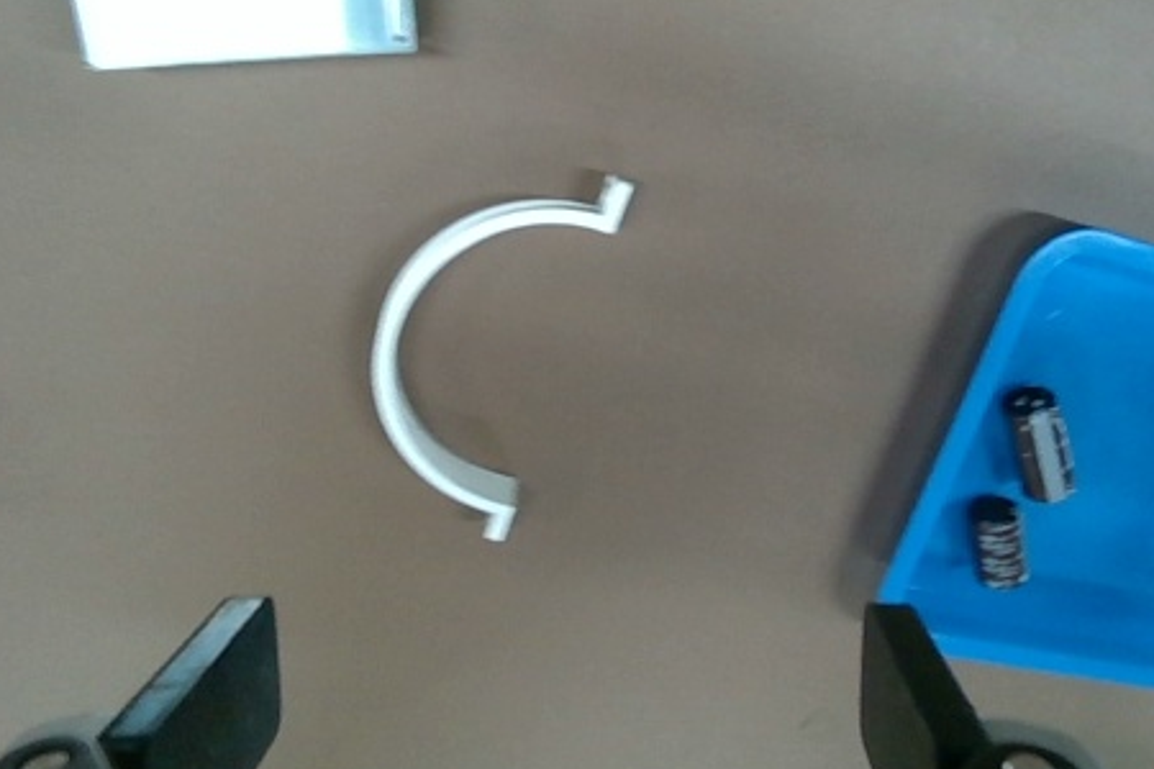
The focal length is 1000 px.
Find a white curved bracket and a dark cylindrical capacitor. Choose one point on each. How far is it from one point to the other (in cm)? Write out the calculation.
White curved bracket: pixel (473, 485), depth ≈ 50.7 cm
Dark cylindrical capacitor: pixel (1037, 416), depth ≈ 53.6 cm
Offset in the image plane ≈ 30.2 cm
Depth offset = 53.6 - 50.7 = 2.9 cm
Total distance = sqrt(offset in the image plane^2 + depth offset^2) = sqrt(30.2^2 + 2.9^2) = 30.3 cm
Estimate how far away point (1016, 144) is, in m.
0.516
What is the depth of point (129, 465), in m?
0.496
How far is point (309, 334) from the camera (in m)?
0.488
